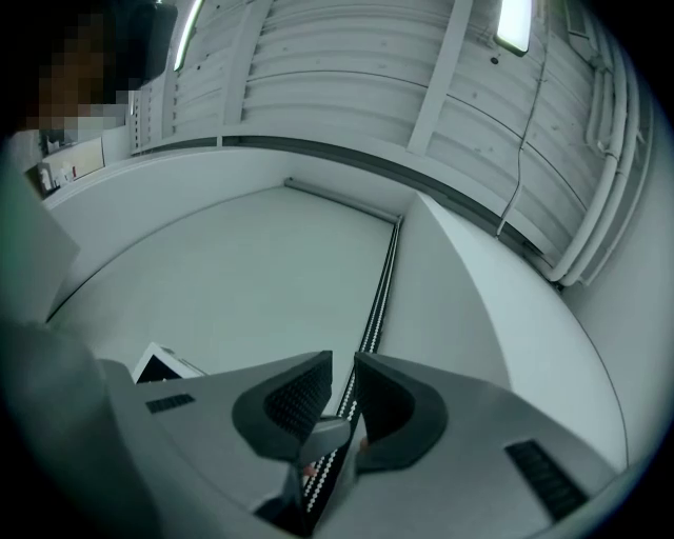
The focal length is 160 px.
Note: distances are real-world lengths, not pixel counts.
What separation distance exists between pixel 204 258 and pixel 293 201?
1.812 ft

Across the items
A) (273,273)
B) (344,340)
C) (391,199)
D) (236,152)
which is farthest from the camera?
(391,199)

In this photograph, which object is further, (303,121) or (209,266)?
(303,121)

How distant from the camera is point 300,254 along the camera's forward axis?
49.0cm

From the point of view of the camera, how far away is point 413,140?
0.733 meters

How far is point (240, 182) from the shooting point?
0.659 metres

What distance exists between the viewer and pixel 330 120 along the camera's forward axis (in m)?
0.980

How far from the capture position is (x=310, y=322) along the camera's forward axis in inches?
12.84

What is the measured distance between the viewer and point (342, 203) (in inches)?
35.22

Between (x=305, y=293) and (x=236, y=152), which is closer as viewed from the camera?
(x=305, y=293)

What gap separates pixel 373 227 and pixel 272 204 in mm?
514

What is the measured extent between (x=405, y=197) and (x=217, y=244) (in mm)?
898

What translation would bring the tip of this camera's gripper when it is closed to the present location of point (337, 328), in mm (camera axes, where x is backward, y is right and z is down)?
(-222, 7, 78)

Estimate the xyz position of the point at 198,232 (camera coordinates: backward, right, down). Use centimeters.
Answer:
(-45.6, -49.7, -12.9)

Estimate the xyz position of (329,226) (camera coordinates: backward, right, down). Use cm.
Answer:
(-67.2, -3.7, -17.8)

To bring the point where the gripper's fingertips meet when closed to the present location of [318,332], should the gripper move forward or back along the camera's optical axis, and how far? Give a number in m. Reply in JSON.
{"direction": "forward", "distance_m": 0.208}

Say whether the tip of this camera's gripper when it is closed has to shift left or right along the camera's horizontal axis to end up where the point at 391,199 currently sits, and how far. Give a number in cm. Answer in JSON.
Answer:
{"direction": "right", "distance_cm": 30.8}

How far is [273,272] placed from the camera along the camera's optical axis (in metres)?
0.408

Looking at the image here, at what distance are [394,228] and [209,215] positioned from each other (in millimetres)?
880

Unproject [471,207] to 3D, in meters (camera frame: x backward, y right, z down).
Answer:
(-0.850, 0.901, -0.407)

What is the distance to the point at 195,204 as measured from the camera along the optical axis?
49.3 cm

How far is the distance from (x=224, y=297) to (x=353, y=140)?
1062mm

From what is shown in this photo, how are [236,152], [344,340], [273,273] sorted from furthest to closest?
[236,152] → [273,273] → [344,340]

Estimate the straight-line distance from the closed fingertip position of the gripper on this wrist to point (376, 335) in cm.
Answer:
26.8

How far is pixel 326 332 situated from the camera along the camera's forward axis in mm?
318

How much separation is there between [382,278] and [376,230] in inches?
13.81

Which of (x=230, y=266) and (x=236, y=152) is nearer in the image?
(x=230, y=266)
